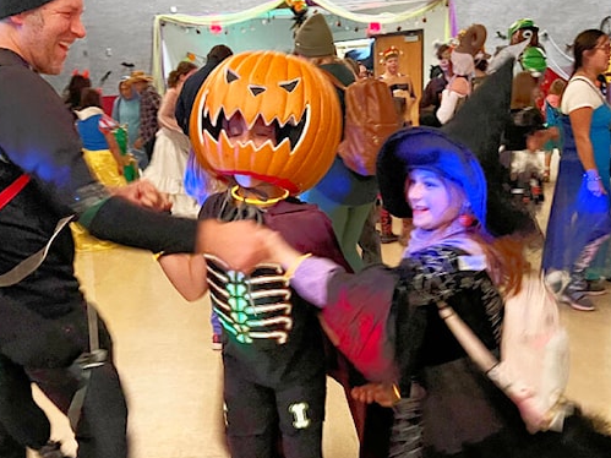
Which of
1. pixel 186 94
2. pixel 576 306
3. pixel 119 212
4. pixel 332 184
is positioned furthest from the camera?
pixel 576 306

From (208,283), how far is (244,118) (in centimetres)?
45

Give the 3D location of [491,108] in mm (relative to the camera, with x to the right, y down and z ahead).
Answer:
(448, -289, 1814)

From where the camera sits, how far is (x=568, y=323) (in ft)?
13.2

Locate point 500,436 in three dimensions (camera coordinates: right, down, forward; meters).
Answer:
(0.46, 0.49, 1.72)

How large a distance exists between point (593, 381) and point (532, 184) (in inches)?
37.7

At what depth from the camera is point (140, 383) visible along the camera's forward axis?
3.43 m

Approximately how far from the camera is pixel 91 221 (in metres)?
1.42

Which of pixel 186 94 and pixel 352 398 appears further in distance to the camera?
pixel 186 94

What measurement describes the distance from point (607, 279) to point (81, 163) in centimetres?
408

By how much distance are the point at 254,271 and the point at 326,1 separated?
8737mm

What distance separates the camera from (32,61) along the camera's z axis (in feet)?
5.21

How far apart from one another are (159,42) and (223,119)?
7.77m

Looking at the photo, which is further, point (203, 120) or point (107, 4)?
point (107, 4)

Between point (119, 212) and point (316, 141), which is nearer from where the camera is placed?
point (119, 212)

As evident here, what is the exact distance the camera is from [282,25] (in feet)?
31.8

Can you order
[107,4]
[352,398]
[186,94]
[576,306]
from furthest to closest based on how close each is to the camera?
[107,4] → [576,306] → [186,94] → [352,398]

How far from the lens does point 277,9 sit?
9.65 meters

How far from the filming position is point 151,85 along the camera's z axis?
22.9ft

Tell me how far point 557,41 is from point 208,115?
10171 mm

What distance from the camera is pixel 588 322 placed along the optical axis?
4.05 metres

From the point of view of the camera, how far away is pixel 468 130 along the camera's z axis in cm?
180

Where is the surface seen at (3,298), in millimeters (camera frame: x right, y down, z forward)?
(-657, 150, 1555)
